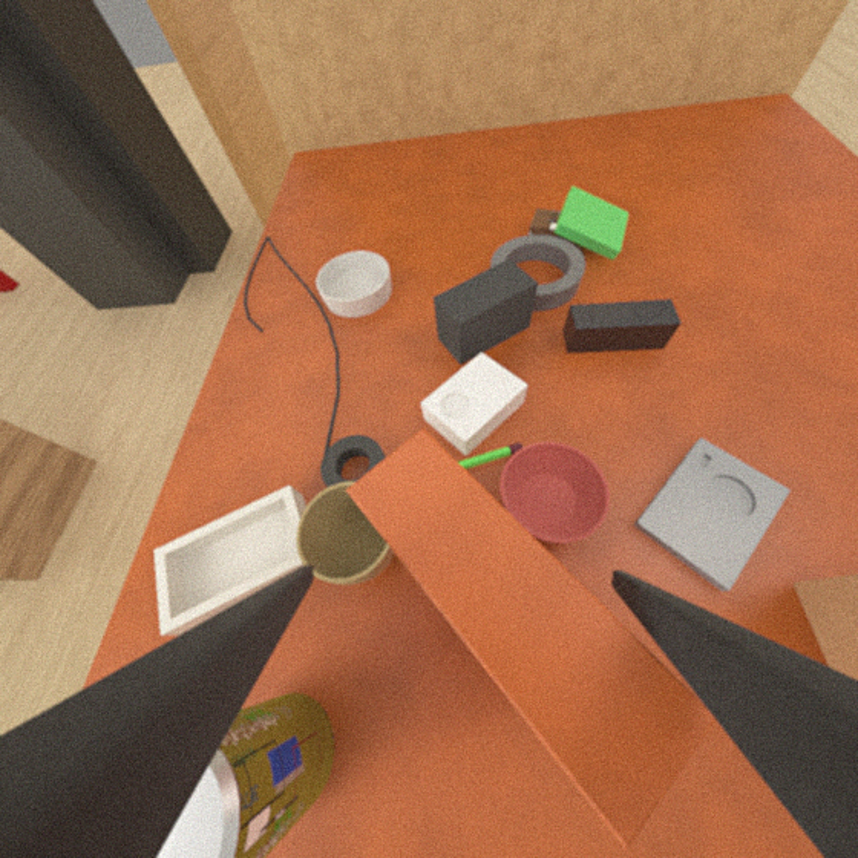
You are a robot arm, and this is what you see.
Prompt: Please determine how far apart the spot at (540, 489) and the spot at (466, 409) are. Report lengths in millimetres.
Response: 97

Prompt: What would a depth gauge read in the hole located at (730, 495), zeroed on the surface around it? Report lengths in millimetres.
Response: 4

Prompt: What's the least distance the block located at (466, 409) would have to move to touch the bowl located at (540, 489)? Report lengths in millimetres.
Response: 37

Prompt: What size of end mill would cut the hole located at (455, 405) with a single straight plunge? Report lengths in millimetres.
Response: 29

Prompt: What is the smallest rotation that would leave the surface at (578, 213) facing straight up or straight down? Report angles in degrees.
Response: 19

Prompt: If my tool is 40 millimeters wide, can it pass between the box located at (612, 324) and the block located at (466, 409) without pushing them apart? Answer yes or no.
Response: yes

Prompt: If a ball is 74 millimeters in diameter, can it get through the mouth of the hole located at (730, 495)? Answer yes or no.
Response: no

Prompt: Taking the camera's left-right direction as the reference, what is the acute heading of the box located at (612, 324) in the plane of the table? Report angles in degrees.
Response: 2

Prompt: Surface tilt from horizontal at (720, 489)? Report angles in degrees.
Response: 0

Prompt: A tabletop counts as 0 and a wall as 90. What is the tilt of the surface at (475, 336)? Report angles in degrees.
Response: 90

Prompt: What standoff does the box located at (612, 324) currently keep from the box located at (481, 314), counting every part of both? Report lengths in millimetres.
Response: 36

